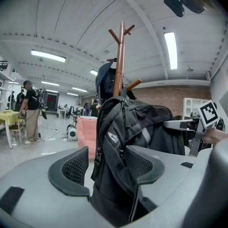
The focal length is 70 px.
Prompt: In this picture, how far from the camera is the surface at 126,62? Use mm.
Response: It's roughly 2100 mm from the lens.

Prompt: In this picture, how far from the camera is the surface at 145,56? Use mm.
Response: It's roughly 1621 mm from the lens.

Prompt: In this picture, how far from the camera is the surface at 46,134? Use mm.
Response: It's roughly 1694 mm from the lens.

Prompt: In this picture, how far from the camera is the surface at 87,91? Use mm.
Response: It's roughly 4979 mm from the lens.

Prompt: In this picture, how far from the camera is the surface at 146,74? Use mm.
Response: It's roughly 2595 mm from the lens.

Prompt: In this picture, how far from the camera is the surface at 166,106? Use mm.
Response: It's roughly 2560 mm from the lens.

